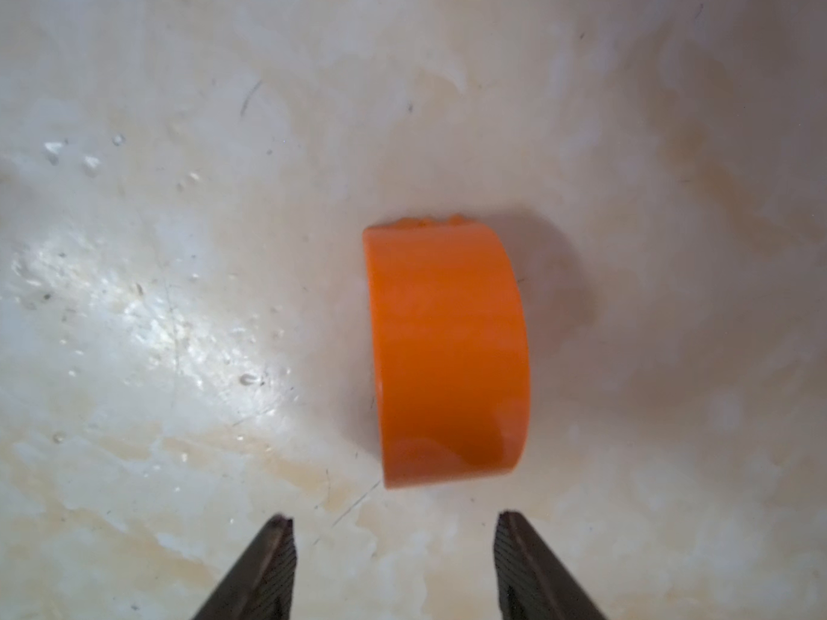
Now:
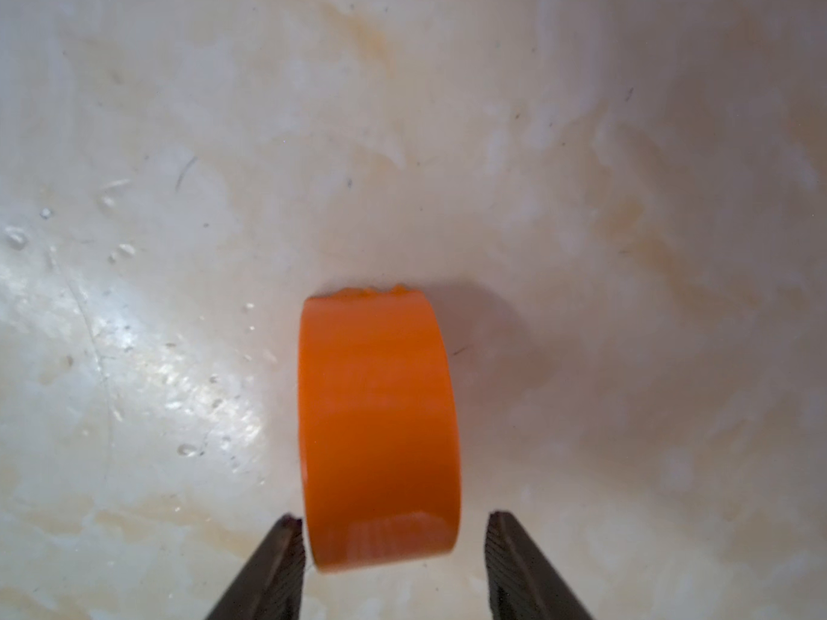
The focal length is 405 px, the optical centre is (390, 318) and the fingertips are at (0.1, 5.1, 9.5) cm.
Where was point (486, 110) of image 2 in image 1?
[550, 30]
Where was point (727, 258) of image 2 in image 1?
[792, 188]
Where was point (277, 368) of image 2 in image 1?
[336, 299]
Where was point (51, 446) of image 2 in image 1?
[122, 374]
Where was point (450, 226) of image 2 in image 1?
[509, 153]
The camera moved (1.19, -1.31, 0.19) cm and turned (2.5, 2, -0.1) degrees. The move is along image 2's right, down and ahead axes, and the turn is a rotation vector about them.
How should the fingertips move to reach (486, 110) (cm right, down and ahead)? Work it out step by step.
Same point in image 1: (550, 30)
Lens distortion: small
Corrected for the turn = (550, 30) rotated by (-2.5, -2, 0.1) degrees = (530, 60)
Shift in y = 60 - 110 = -50 px
Pixels from centre = 60 - 318 = -258 px
Depth = (focal length × move down - pixels from centre × move ahead) / shift = (405 × (-1.31) - (-258) × 0.19) / (-50) = (-530.55 - (-49.02)) / (-50) = -481.53 / (-50) = 9.6 cm
Right of the camera ≈ 2.3 cm
Down from the camera ≈ -4.6 cm
Offset = (right, down, depth) - fingertips = (2.3, -4.6, 9.6) - (0.1, 5.1, 9.5) = (2.2, -9.7, 0.1) cm
Between the fingers? no
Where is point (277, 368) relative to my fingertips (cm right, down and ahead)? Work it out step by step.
Same point in image 1: (336, 299)
Lens distortion: small
Corrected for the turn = (336, 299) rotated by (-2.5, -2, 0.1) degrees = (322, 317)
Shift in y = 317 - 368 = -51 px
Pixels from centre = 317 - 318 = -1 px
Depth = (focal length × move down - pixels from centre × move ahead) / shift = (405 × (-1.31) - (-1) × 0.19) / (-51) = (-530.55 - (-0.19)) / (-51) = -530.36 / (-51) = 10.4 cm
Right of the camera = (x - centre x) × depth / focal length = (277 - 390) × 10.4 / 405 = -2.9 cm
Down from the camera = (y - centre y) × depth / focal length = (368 - 318) × 10.4 / 405 = 1.3 cm
Offset = (right, down, depth) - fingertips = (-2.9, 1.3, 10.4) - (0.1, 5.1, 9.5) = (-3.0, -3.8, 0.9) cm
Between the fingers? no
